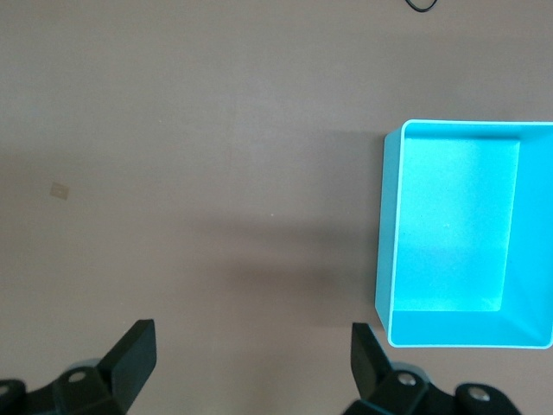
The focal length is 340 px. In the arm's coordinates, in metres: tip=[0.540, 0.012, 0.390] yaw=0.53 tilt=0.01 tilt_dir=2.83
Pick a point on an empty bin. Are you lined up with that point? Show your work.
Empty bin: pixel (384, 234)
Spot straight below the gripper: (272, 219)
Gap right in the picture: about 0.176 m
Gap up in the picture: about -0.021 m
Picture right, in the arm's axes = (cos(yaw), sin(yaw)) = (cos(0.53), sin(0.53)) = (0.863, 0.506)
Picture up, in the arm's axes = (-sin(yaw), cos(yaw)) = (-0.506, 0.863)
Move = gap right * picture right + gap up * picture up = 0.176 * (0.863, 0.506) + (-0.021) * (-0.506, 0.863) = (0.163, 0.071) m
Goal = tip + move = (0.540, 0.012) + (0.163, 0.071) = (0.703, 0.083) m
Distance to move = sqrt(0.163^2 + 0.071^2) = 0.178 m
Lined up (within 0.02 m)? 0.178 >= 0.02, so no
